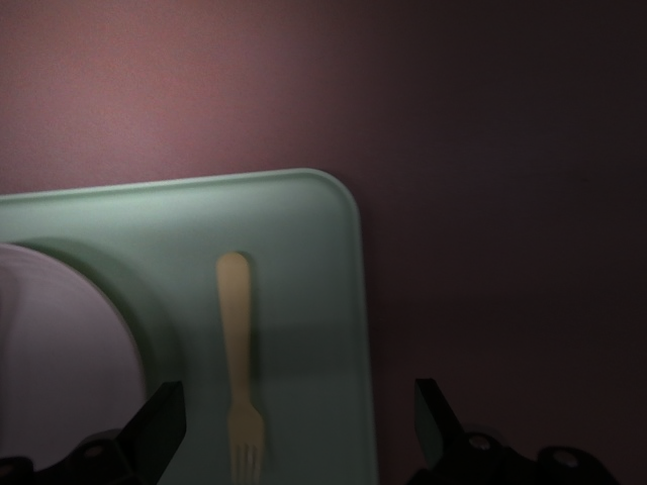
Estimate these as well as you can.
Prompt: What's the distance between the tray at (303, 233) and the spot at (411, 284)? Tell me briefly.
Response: About 0.077 meters apart.

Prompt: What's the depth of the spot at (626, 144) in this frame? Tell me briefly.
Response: 0.235 meters or so.

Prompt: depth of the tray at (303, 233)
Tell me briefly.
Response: 0.254 meters, roughly.

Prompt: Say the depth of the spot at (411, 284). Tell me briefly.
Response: I'd estimate 0.253 meters.

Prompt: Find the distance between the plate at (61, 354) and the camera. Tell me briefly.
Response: Roughly 0.274 meters.

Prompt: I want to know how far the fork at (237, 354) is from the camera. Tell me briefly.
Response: 0.261 meters.

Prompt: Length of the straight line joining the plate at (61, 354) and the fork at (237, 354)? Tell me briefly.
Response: Looks like 0.129 meters.

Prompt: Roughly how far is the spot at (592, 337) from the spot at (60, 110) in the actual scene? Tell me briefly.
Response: My estimate is 0.380 meters.

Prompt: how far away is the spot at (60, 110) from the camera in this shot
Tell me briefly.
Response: Approximately 0.261 meters.

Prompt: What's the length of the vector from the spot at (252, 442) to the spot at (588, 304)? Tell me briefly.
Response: About 0.240 meters apart.

